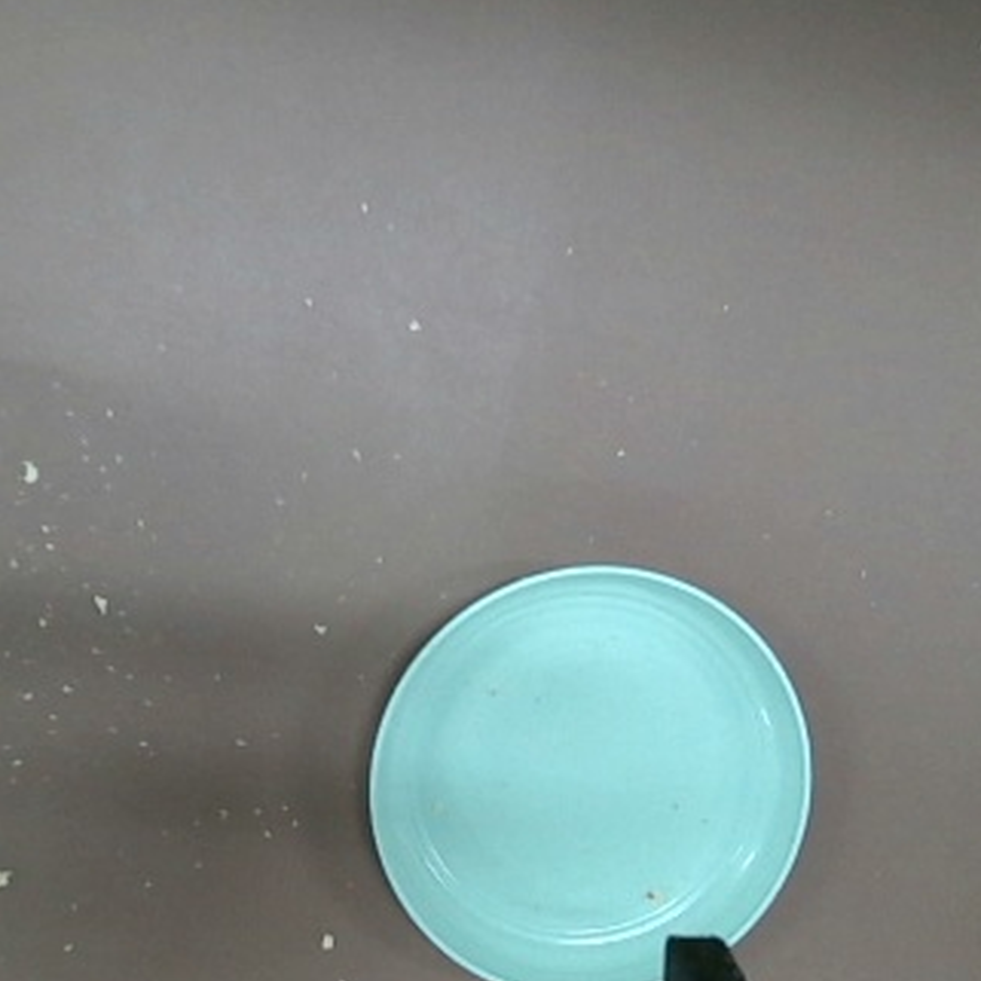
[request] Please estimate how far the round blue plate at column 588, row 783 lies ahead of the gripper tips along its pointing axis.
[reply] 0.372 meters
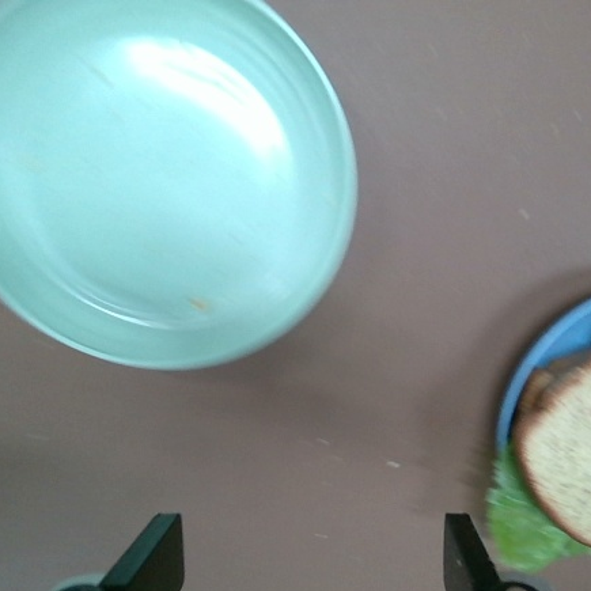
[request] Please estimate how far the lettuce leaf at column 527, row 537 lies ahead of the gripper tips along its pointing axis.
[reply] 0.178 meters
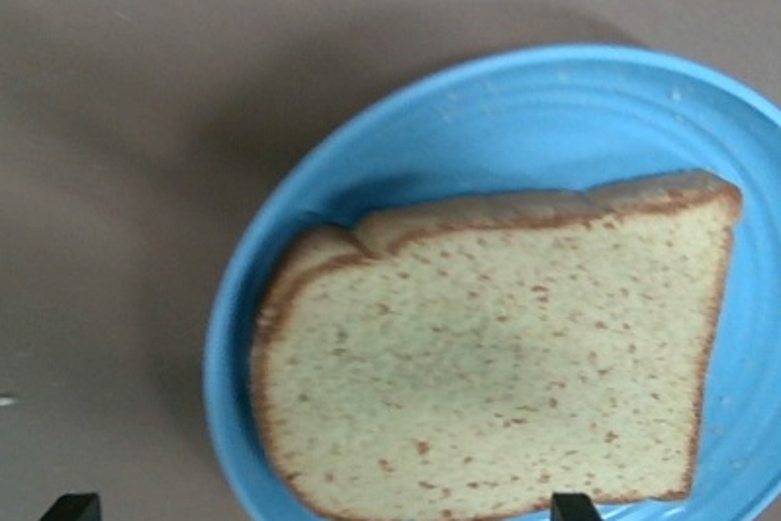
[request] Please estimate how far the blue plate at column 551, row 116 lies ahead of the gripper tips along its pointing axis.
[reply] 0.052 meters
